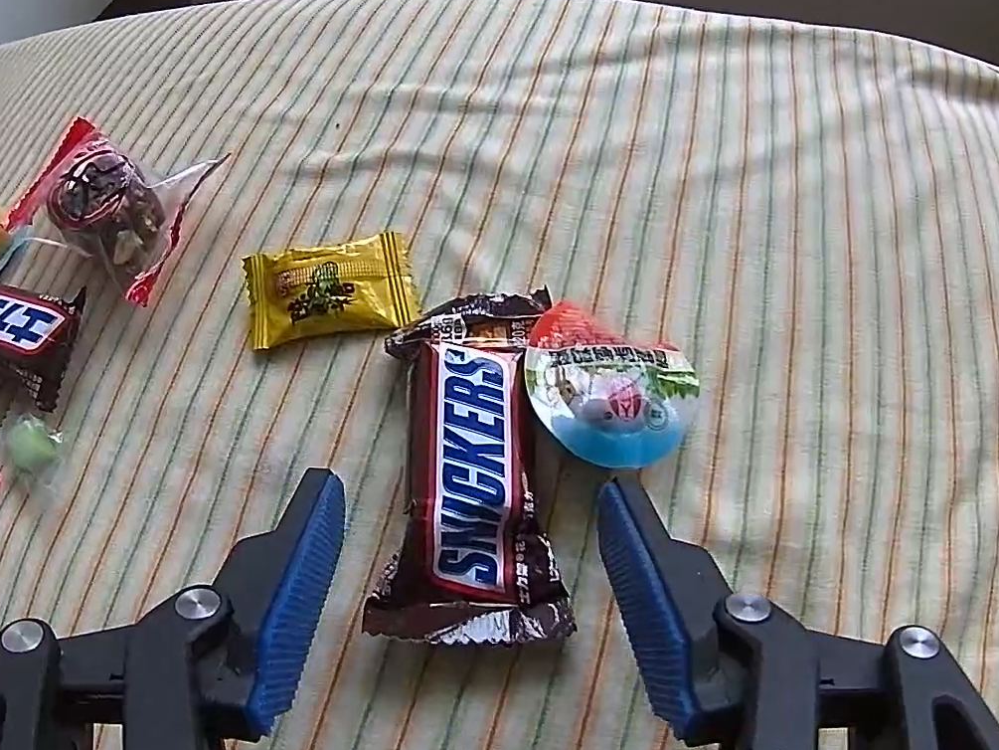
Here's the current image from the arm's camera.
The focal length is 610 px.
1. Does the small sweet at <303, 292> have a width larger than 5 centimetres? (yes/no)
No.
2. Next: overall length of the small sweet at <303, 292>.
4.6 centimetres.
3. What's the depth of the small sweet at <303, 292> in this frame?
15.8 centimetres.
